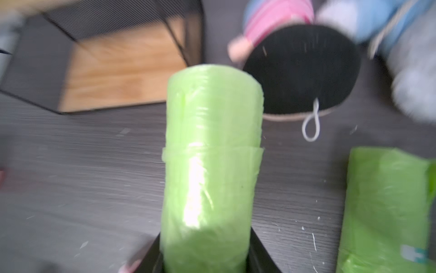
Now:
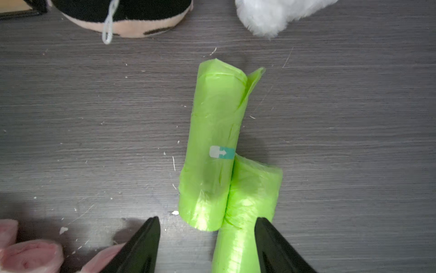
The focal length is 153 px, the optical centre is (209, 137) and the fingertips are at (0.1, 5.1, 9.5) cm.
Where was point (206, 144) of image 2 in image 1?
[393, 240]
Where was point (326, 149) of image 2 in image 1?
out of view
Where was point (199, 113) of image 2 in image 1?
[373, 201]
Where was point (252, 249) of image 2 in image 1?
out of view
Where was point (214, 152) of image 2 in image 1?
[407, 254]
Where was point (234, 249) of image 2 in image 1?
out of view
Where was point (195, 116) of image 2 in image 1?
[363, 202]
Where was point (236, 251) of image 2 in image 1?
out of view
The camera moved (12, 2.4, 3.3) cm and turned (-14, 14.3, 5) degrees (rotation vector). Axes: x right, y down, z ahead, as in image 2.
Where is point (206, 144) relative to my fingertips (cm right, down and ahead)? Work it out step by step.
Same point in image 1: (393, 240)
Lens distortion: small
Without the rotation = (393, 240) rotated by (14, -14.3, -5) degrees = (313, 168)
Disparity in x = 313 - 206 = 107 px
Pixels from centre = 313 - 209 = 104 px
Depth = (focal length * move right - pixels from centre * move ahead) / disparity = (153 * 12 - 104 * 3.3) / 107 = (1836 - 343.2) / 107 = 1492.8 / 107 = 14.0 cm
Right of the camera = (x - centre x) * depth / focal length = (206 - 209) * 14.0 / 153 = -0.3 cm
Down from the camera = (y - centre y) * depth / focal length = (144 - 137) * 14.0 / 153 = 0.6 cm
Offset = (right, down, depth) - fingertips = (-0.3, 0.6, 14.0) - (0.1, 5.1, 9.5) = (-0.4, -4.5, 4.5) cm
Between the fingers? no
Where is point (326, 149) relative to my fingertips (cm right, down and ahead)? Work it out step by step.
Same point in image 1: out of view, so can't triangulate
Depth by eye: about 18.4 cm
Right of the camera = (x - centre x) * depth / focal length = (326 - 209) * 18.4 / 153 = 14.1 cm
Down from the camera = (y - centre y) * depth / focal length = (149 - 137) * 18.4 / 153 = 1.4 cm
Offset = (right, down, depth) - fingertips = (14.1, 1.4, 18.4) - (0.1, 5.1, 9.5) = (14.0, -3.7, 8.9) cm
Between the fingers? no
